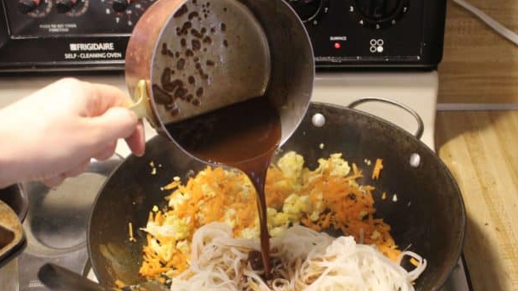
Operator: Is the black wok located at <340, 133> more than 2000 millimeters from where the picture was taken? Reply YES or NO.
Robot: NO
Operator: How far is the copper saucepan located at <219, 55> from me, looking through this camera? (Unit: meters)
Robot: 0.796 meters
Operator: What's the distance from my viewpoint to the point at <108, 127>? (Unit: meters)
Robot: 0.650 meters
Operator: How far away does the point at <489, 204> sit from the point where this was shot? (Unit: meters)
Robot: 0.919 meters
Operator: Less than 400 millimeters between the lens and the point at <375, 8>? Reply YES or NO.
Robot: NO
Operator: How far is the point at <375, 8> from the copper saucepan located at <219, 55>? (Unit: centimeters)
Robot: 17.6 centimeters
